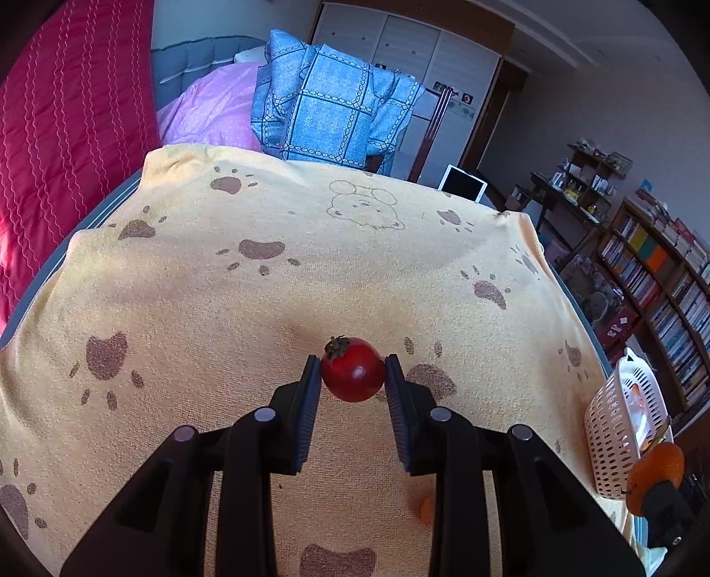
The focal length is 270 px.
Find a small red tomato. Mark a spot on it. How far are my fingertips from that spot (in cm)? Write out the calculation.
Where the fingertips would meet: pixel (351, 364), depth ≈ 13.1 cm
Small red tomato: pixel (351, 365), depth ≈ 11.3 cm
Ahead = object depth - fingertip depth = 11.3 - 13.1 = -1.8 cm
Right of the fingertips ≈ 0.0 cm
Down from the fingertips ≈ -0.4 cm
Distance = √(ahead² + right² + down²) = √((-1.8)² + 0.0² + (-0.4)²) = 1.8 cm
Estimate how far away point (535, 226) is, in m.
2.741
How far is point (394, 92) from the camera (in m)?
0.541
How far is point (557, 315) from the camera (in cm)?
30.6
